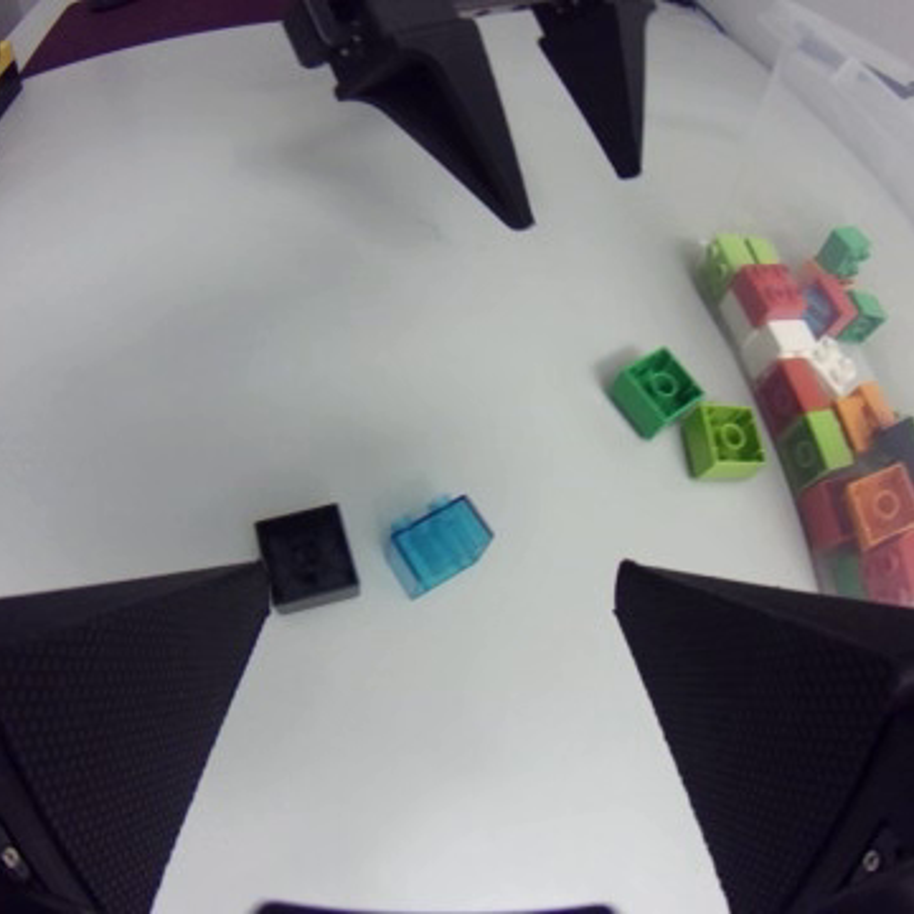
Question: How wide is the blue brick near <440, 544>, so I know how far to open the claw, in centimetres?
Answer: 2.4 cm.

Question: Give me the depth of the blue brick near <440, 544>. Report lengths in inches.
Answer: 7.9 in.

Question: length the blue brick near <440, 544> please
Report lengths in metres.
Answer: 0.036 m.

